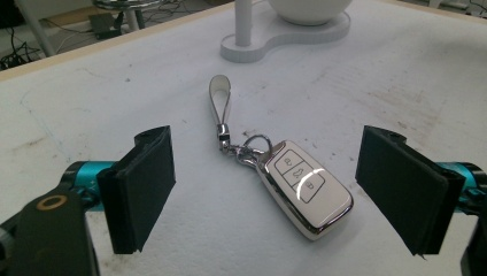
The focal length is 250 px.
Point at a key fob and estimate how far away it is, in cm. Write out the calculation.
Location: (315, 200)
Opposite edges: (269, 151), (335, 223)
Apparent size = √((335 - 269)² + (223 - 151)²) = 98 px
Actual size ≈ 6.2 cm
Distance from the camera = focal length × actual size / apparent size = 250 × 6.2 / 98 = 15.8 cm
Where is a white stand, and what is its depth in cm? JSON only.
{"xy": [246, 46], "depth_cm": 31.1}
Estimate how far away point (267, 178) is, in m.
0.164
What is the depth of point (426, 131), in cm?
22.1
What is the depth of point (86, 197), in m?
0.073
